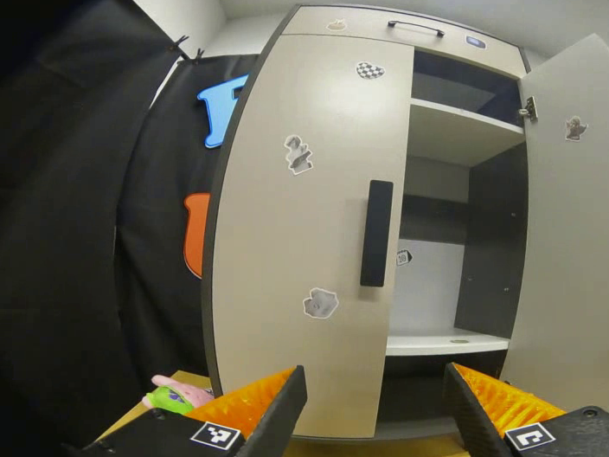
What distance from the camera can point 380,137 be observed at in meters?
0.342

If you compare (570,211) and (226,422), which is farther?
(570,211)

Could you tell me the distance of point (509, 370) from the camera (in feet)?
0.991

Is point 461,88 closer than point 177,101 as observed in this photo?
Yes

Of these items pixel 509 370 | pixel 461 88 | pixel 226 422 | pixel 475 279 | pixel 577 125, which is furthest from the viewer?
pixel 475 279

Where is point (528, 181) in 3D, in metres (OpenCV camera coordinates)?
(0.362, -0.102, 0.342)

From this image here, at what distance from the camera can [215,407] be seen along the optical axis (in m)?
0.092

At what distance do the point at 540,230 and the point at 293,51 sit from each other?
507mm

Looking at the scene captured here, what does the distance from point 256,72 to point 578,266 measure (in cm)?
55.4

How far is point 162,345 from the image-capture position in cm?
73.1

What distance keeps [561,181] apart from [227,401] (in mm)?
461

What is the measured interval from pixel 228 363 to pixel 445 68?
662 millimetres

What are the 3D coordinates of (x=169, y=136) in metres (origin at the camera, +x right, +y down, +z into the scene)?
(-0.463, -0.339, 0.791)

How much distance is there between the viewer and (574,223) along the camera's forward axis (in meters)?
0.232

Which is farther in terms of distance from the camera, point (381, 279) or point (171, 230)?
point (171, 230)

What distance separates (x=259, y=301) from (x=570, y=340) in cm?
41.6

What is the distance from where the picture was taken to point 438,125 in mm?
407

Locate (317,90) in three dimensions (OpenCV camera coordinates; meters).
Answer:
(0.004, -0.222, 0.352)

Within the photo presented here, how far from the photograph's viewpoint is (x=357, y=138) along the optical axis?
0.343m

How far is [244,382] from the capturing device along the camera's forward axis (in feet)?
1.069

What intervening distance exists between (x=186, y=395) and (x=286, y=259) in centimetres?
44.0

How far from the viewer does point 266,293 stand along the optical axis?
33.3cm

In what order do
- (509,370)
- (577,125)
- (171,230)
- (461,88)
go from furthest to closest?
1. (171,230)
2. (461,88)
3. (509,370)
4. (577,125)
